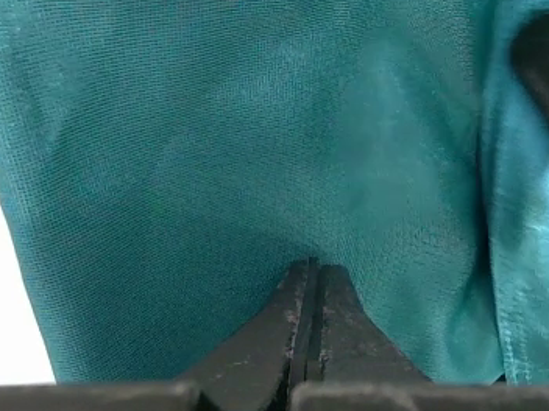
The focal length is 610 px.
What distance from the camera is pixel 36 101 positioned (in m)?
0.111

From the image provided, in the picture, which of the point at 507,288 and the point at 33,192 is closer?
the point at 33,192

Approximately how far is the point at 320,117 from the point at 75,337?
68 mm

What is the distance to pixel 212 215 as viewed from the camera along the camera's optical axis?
0.432 ft

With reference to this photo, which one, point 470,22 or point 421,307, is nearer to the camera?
point 470,22

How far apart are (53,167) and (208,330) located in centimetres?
4.9

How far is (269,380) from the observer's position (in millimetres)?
78

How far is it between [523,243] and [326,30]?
77mm

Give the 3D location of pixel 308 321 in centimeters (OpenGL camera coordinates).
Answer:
(0.6, -2.0, -10.3)

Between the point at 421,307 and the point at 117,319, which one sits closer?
the point at 117,319

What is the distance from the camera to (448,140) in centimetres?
14.7

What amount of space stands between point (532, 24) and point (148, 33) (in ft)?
0.277

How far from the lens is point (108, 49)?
11.3 centimetres

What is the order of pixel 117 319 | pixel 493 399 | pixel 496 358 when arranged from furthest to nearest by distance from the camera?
pixel 496 358
pixel 117 319
pixel 493 399

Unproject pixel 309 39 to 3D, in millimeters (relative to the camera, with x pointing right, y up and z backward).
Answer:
(8, 35, -128)

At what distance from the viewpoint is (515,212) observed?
153 millimetres

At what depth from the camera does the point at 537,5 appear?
13.5 cm

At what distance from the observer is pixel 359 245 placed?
0.148m

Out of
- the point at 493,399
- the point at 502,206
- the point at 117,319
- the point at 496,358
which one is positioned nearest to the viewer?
the point at 493,399

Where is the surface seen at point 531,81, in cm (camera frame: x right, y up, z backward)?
(5.8, 2.8, -13.3)

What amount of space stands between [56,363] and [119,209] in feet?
0.112

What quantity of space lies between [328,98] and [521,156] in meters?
0.053

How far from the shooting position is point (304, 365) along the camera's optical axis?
3.35 inches
